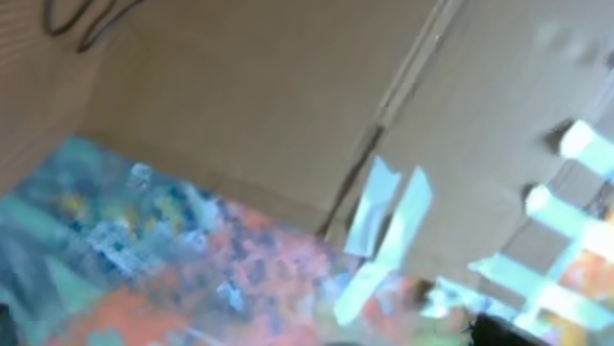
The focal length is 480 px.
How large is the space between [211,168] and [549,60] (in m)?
0.545

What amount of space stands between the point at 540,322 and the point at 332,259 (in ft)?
1.375

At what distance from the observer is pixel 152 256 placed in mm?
855

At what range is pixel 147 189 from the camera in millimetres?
801

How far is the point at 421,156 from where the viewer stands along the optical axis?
0.813 metres

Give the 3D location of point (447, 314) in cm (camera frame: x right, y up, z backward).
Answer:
(26.1, -26.7, -95.6)

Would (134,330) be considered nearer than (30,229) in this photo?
No

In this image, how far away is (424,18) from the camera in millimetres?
723

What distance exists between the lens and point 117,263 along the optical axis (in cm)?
85.6

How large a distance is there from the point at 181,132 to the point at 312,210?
256 millimetres

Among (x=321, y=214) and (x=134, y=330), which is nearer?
(x=321, y=214)

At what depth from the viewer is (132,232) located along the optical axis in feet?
2.734

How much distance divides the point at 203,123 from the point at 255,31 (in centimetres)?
16.5

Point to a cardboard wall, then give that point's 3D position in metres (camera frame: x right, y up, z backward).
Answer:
(276, 57), at (-0.047, 0.174, -0.723)

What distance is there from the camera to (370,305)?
3.081 feet

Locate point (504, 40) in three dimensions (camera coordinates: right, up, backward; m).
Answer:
(0.290, 0.196, -0.748)

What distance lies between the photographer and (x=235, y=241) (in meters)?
0.857
